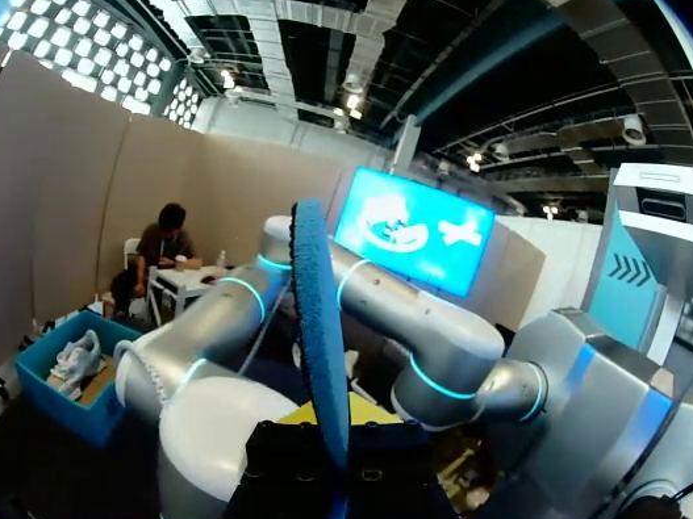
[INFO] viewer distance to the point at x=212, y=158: 2.29 m
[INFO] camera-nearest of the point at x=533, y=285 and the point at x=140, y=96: the point at x=533, y=285
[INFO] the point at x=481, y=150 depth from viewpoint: 5.68 m
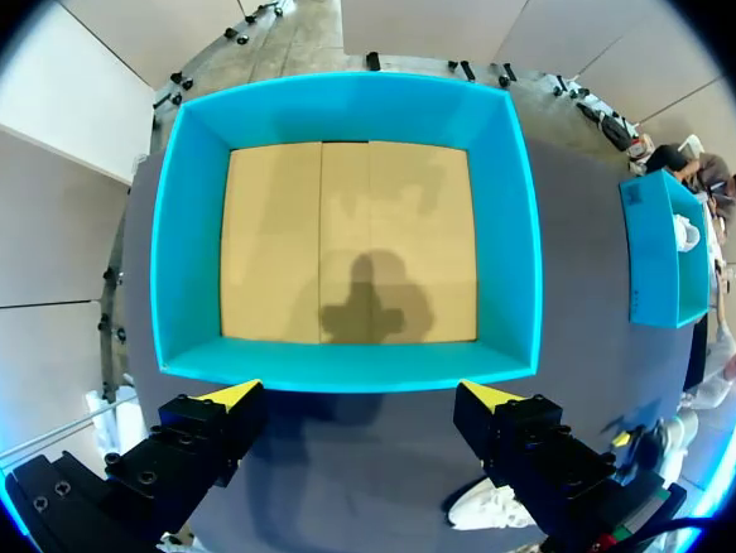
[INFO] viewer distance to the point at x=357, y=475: 0.34 m
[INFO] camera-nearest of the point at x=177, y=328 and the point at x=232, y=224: the point at x=177, y=328
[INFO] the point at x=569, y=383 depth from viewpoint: 0.35 m
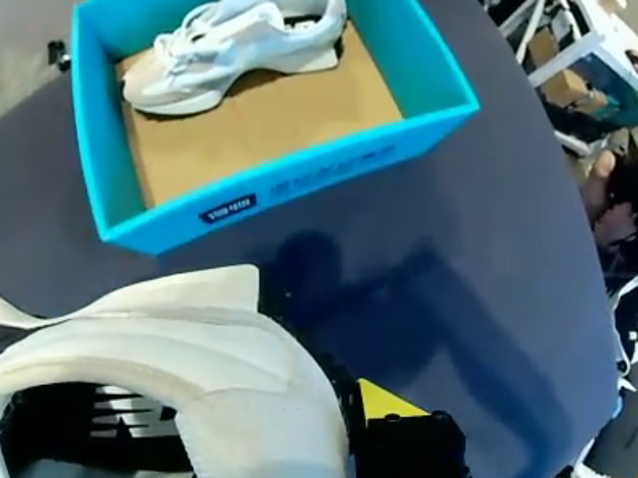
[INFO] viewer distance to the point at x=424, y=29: 0.32 m
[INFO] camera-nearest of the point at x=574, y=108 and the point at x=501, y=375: the point at x=501, y=375
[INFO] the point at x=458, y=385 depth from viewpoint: 0.41 m
